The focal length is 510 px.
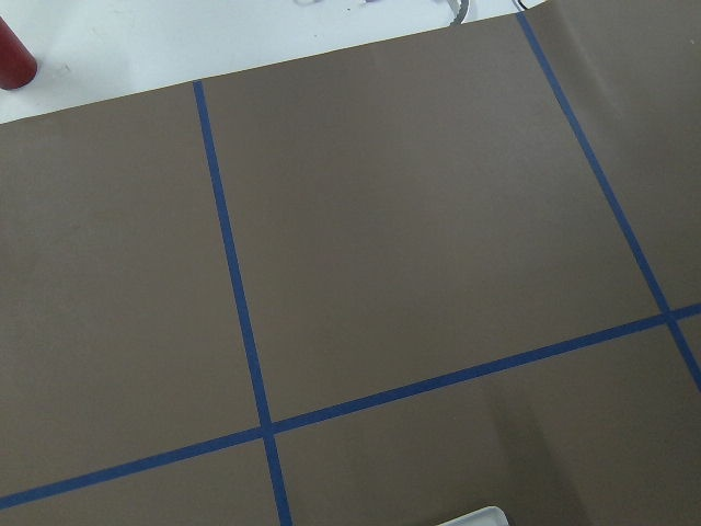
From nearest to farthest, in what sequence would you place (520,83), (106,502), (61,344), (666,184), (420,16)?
1. (106,502)
2. (61,344)
3. (666,184)
4. (520,83)
5. (420,16)

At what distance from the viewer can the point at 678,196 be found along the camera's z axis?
540 millimetres

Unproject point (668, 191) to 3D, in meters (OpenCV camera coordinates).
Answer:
(0.339, -0.080, 0.542)

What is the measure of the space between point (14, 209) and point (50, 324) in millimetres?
138

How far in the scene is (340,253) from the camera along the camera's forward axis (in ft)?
1.70

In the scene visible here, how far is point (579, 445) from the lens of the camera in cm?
45.5

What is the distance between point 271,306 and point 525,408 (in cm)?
25.6

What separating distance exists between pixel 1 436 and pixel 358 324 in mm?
338

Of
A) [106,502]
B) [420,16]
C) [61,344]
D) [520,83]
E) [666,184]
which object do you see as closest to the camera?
[106,502]

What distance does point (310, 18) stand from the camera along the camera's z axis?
75.2 centimetres

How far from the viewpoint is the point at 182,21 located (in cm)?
74.8

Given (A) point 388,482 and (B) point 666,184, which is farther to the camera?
(B) point 666,184

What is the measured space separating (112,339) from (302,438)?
0.674ft

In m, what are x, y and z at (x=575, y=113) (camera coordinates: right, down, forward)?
(0.254, -0.172, 0.575)

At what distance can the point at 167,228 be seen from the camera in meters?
0.53

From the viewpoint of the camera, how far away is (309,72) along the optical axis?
0.59 meters

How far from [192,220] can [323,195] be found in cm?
13.9

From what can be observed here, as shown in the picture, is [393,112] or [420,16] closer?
[393,112]

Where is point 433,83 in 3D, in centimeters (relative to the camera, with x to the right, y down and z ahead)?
(9.5, -21.0, 58.8)

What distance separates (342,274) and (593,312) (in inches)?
9.75

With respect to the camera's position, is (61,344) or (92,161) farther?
(92,161)

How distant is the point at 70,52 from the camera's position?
2.385ft

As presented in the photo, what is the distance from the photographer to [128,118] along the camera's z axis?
1.874 feet
